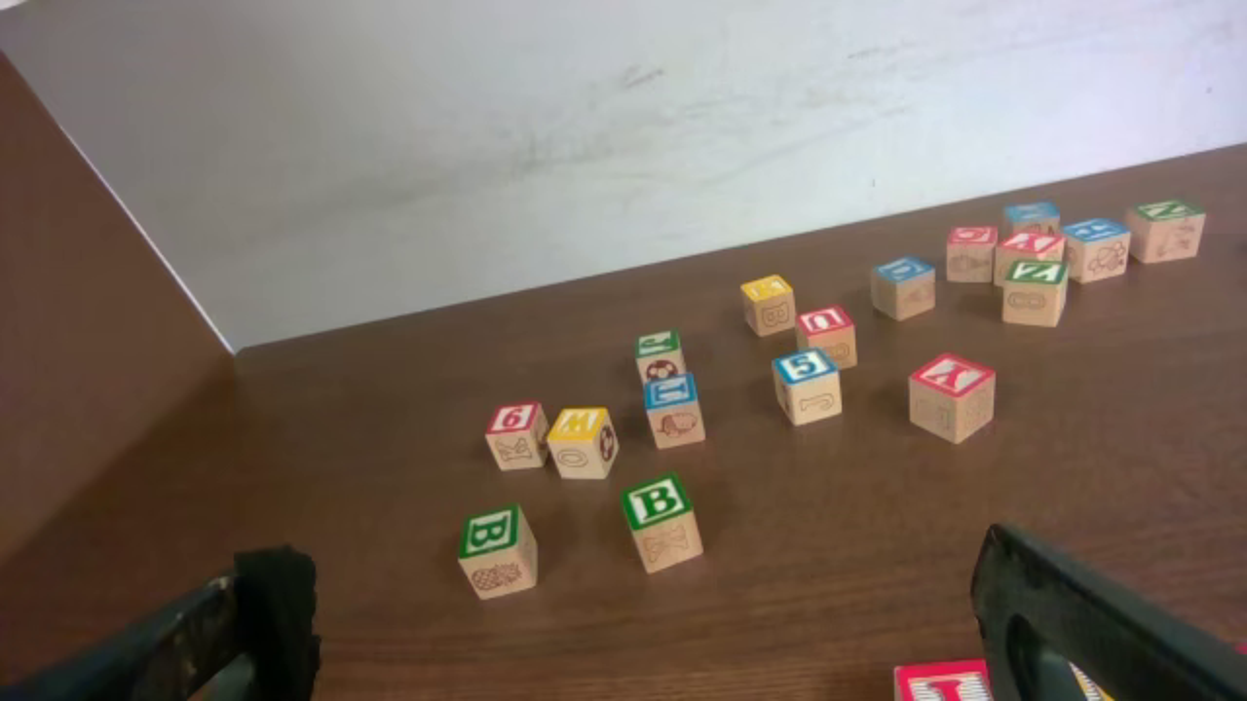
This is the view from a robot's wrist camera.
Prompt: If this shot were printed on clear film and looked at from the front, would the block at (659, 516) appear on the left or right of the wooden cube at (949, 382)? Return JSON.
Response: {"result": "left"}

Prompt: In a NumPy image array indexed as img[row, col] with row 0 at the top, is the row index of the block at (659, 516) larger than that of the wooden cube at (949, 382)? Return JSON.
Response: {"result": "yes"}

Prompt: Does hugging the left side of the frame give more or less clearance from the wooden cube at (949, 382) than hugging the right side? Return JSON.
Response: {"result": "more"}

